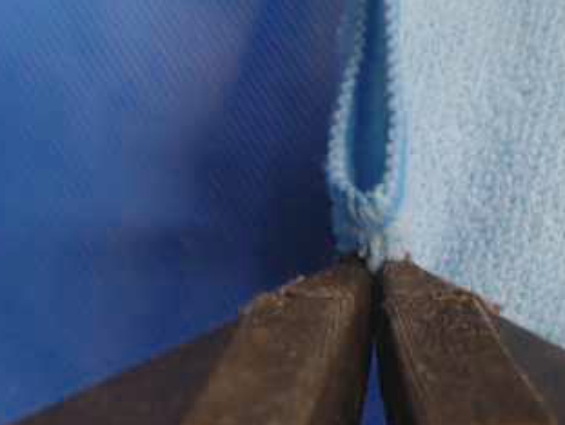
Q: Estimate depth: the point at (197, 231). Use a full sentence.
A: In camera coordinates, the point at (197, 231) has a depth of 0.197 m.
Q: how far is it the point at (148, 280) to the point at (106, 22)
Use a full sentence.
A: The distance separating the point at (148, 280) and the point at (106, 22) is roughly 0.049 m.
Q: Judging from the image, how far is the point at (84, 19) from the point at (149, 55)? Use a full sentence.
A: A string stretched from the point at (84, 19) to the point at (149, 55) would measure 0.014 m.
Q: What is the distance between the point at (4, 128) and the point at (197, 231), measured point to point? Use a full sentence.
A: The point at (197, 231) lies at a distance from the point at (4, 128) of about 0.040 m.
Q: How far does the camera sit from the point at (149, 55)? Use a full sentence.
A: The point at (149, 55) has a depth from the camera of 0.208 m.
